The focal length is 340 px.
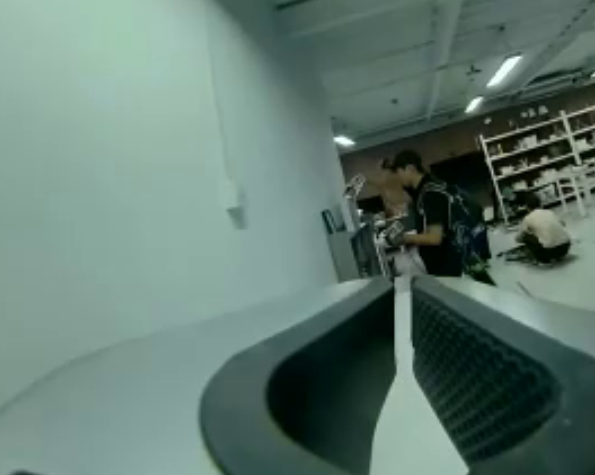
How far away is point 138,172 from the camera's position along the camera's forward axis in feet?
2.611

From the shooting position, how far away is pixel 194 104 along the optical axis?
1.034 meters

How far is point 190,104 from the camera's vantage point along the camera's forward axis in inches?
39.85

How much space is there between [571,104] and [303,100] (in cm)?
384.0

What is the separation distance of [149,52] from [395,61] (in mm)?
2854

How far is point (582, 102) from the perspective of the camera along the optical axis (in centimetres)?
325.9

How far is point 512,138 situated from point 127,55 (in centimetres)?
444.8

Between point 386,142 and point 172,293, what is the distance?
3815 millimetres

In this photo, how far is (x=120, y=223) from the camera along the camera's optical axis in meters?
0.735

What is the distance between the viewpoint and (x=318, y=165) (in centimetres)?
224.7

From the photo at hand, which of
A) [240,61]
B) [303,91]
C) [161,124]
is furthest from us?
[303,91]

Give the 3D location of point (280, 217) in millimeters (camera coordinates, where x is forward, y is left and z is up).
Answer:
(1520, 73, 85)

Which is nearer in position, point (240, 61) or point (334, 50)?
point (240, 61)

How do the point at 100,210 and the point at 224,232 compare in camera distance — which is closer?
the point at 100,210

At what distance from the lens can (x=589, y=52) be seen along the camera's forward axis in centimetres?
280.5

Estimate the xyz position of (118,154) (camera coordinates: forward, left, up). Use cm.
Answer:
(74.1, 39.8, 15.8)

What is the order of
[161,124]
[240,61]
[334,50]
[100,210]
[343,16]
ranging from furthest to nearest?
[334,50] > [343,16] > [240,61] > [161,124] > [100,210]

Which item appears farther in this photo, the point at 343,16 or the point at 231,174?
the point at 343,16

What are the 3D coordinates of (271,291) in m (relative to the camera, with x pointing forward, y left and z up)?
(1.317, 0.094, -0.195)

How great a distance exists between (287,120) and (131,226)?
125.2 centimetres

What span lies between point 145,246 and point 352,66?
9.659 feet

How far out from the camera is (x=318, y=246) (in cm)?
191.4

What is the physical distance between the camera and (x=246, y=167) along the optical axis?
1306mm
